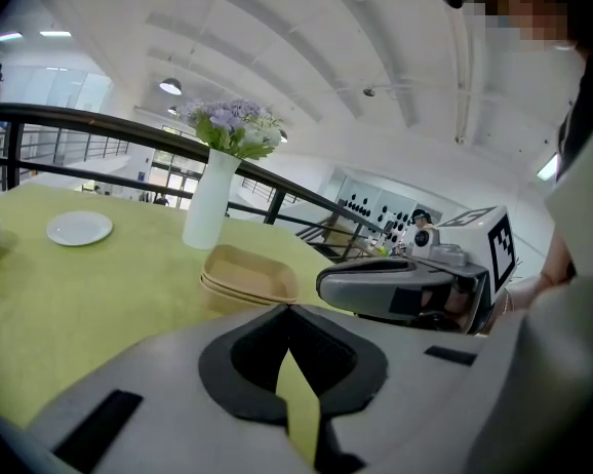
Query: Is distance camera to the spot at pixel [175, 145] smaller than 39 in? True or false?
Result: True
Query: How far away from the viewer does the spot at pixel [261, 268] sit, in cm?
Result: Approx. 32 cm
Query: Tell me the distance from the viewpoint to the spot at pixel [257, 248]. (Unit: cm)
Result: Approx. 50 cm
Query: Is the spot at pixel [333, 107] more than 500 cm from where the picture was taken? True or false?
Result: False
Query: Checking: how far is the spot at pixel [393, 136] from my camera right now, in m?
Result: Approx. 3.19 m
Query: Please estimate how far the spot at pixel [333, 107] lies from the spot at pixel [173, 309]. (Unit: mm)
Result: Approx. 4830 mm
